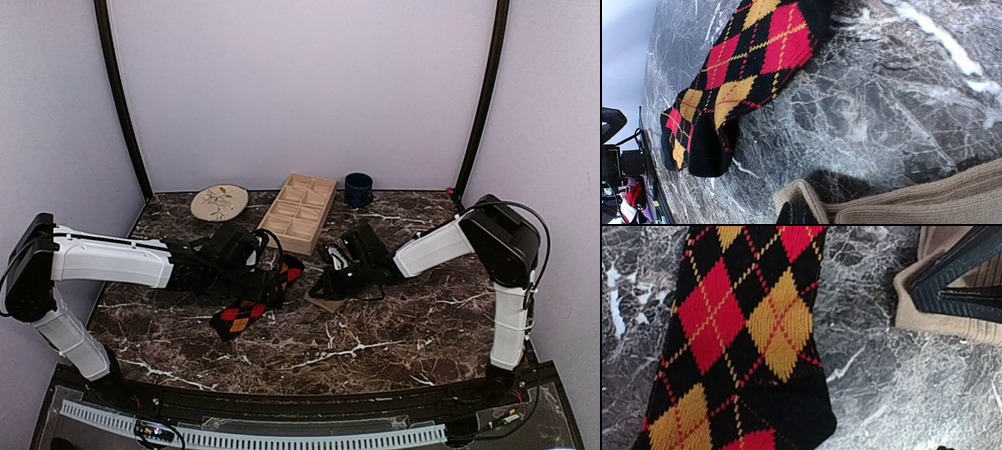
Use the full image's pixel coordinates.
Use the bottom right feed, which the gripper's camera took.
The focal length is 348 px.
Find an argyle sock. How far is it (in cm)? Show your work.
Location: (741, 338)
Edges: (668, 326), (823, 371)
Span in the image = √((823 - 668)² + (371 - 326)²) = 161 px
True span ≈ 8.2 cm
Depth = focal length × true span / span in the image = 348 × 8.2 / 161 = 17.7 cm
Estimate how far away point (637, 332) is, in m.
0.165
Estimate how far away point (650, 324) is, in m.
0.167
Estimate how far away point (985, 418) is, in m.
0.197
